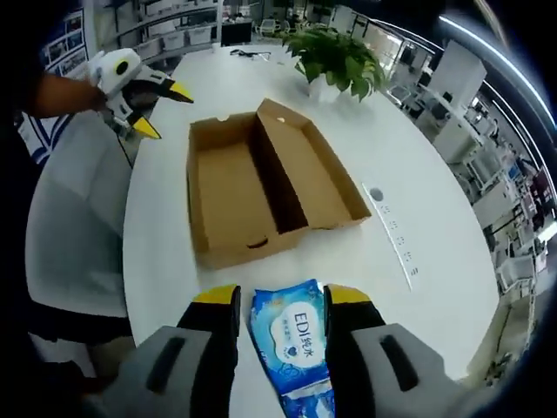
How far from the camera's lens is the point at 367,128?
572 millimetres

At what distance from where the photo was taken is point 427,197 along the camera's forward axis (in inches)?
17.48

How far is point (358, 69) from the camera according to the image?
1.342ft

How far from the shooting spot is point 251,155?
423 millimetres

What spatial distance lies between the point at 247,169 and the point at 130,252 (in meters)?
0.319

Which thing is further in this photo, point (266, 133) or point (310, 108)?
point (310, 108)

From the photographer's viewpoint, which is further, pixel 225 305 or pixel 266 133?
pixel 266 133

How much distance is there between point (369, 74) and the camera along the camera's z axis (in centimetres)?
45.5

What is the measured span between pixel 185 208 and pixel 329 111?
22.24 inches

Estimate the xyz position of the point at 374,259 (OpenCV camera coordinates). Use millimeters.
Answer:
(195, 110, 328)

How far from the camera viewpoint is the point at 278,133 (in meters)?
0.374

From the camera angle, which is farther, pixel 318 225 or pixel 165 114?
pixel 165 114

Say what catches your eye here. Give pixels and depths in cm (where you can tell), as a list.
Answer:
- potted plant [335, 52]: 40.4 cm
- grey chair [74, 235]
- brown cardboard shoe box [228, 197]: 35.9 cm
- white power strip [392, 233]: 36.3 cm

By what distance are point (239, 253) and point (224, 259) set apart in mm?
26

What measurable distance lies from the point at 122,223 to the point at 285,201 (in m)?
0.386

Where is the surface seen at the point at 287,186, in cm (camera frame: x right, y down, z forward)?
(1.3, -3.2, 30.0)

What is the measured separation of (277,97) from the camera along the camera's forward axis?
59.9 cm

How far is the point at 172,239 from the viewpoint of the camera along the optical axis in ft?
0.994
